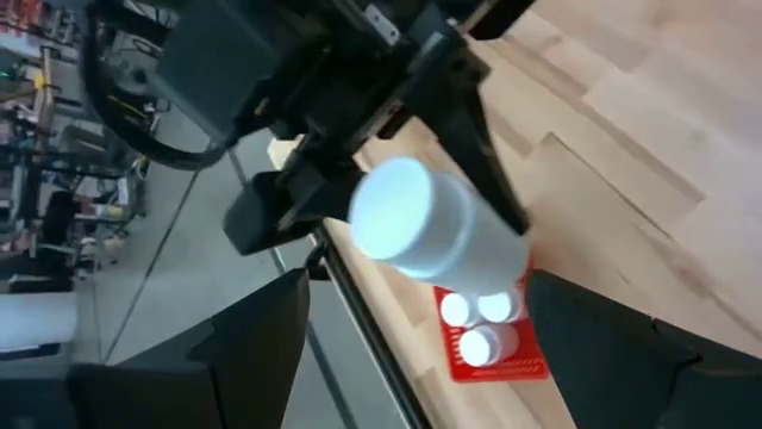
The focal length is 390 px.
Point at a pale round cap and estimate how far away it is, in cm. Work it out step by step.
Location: (393, 198)
Edges: (362, 251), (421, 163)
Apparent size = sqrt((421 - 362)^2 + (251 - 163)^2) = 106 px
Physical size: about 3.5 cm
Depth = focal length * physical size / apparent size = 390 * 3.5 / 106 = 12.9 cm
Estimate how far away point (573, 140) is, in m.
0.421
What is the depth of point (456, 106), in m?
0.149
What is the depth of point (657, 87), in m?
0.373
